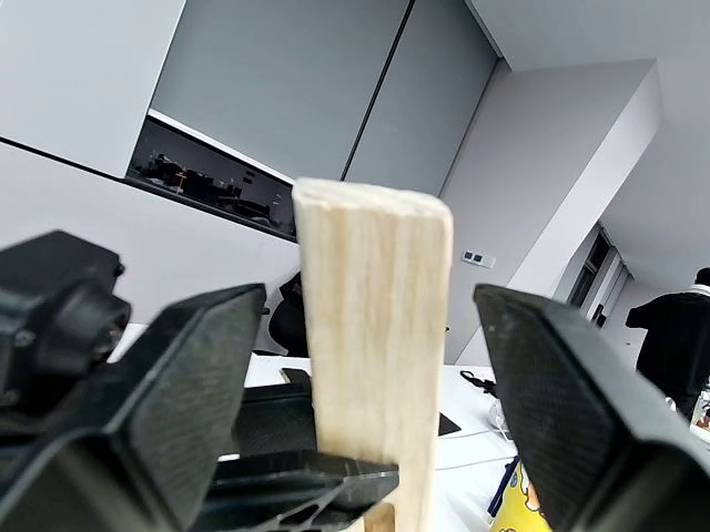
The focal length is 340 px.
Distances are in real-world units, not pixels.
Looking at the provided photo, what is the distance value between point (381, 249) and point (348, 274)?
10 millimetres

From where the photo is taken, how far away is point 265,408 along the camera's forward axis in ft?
0.424

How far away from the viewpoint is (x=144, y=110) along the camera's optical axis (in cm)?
139.2

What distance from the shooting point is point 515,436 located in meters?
0.082

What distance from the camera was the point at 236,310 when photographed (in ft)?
0.272

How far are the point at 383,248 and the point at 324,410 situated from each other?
5.1 centimetres

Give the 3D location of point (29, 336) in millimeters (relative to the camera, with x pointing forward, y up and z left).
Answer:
(66, -11, 65)

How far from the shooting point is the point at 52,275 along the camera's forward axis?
7.3 cm

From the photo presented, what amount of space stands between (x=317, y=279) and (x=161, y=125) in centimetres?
180.2

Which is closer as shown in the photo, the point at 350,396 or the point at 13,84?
the point at 350,396

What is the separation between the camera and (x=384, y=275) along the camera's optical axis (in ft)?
0.289

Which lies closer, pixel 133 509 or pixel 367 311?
pixel 133 509

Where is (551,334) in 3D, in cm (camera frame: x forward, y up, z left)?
(6.6, -1.0, -3.7)

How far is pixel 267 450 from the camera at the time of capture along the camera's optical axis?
4.62 inches

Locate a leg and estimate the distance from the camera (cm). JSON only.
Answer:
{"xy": [377, 366], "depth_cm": 9.5}

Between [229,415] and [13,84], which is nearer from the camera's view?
[229,415]

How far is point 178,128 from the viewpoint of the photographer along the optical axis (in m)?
1.532

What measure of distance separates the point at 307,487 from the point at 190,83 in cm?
184.4
